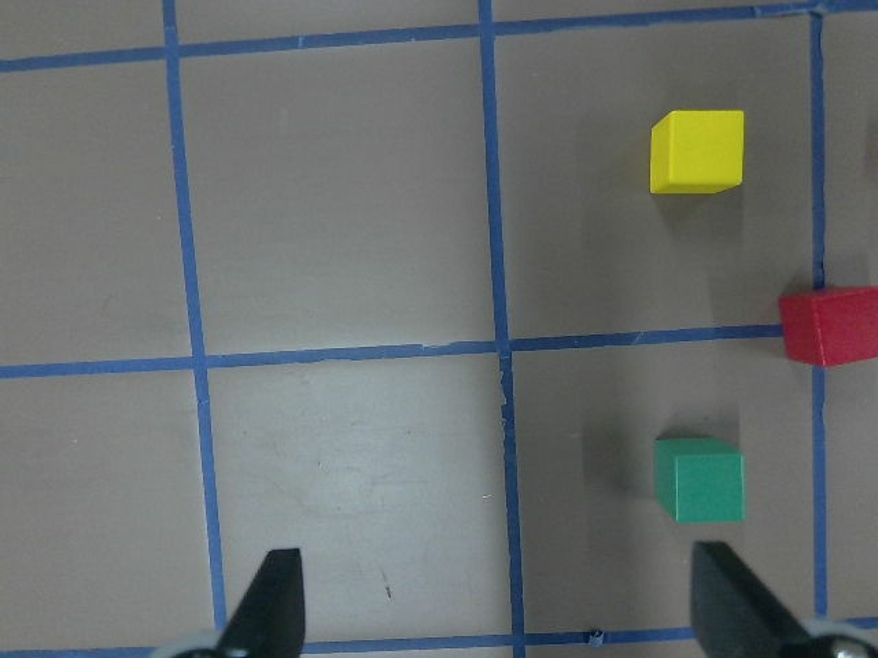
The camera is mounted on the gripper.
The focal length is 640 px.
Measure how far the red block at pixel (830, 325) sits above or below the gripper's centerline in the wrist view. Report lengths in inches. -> Up 1.2 inches
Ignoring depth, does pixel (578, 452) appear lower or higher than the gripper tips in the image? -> Higher
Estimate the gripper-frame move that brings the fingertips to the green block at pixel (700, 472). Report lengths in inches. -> Right 6.5 inches, down 2.9 inches and forward 11.1 inches
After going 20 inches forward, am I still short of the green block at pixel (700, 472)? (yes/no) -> No
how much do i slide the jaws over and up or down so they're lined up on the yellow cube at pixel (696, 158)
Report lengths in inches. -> Right 6.2 inches and up 5.6 inches
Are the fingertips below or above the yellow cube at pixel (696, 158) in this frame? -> Below
